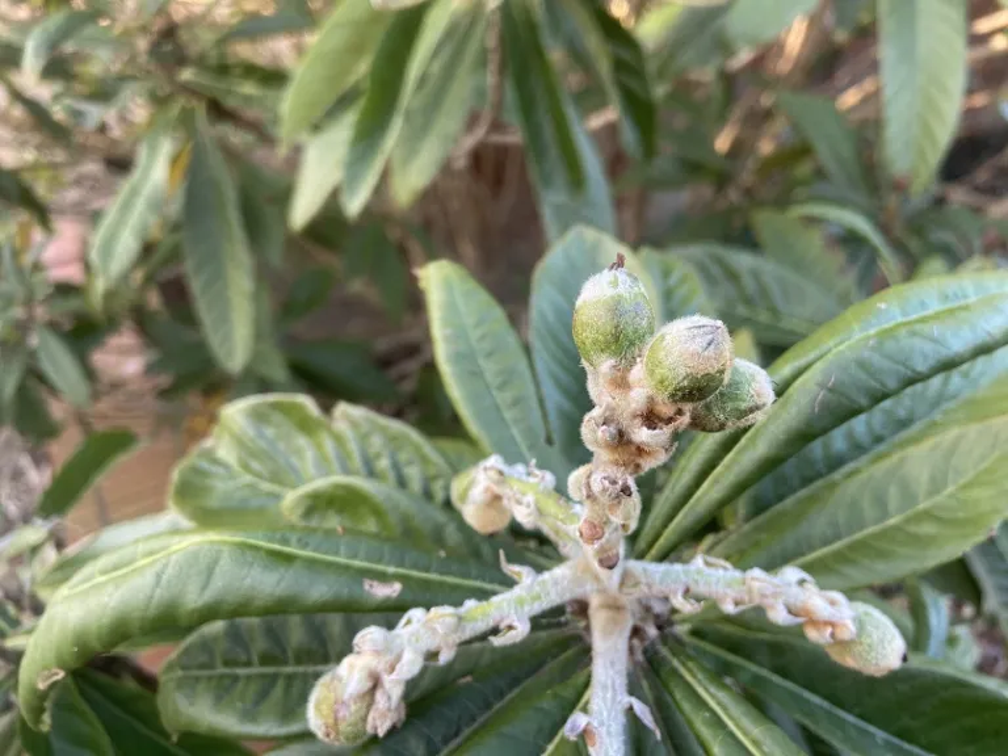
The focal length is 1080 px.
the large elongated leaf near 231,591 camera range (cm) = 23.7
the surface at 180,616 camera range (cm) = 23.5
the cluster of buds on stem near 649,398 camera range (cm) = 18.8
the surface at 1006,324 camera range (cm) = 24.5
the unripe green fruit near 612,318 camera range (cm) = 18.8
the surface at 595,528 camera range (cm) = 22.2
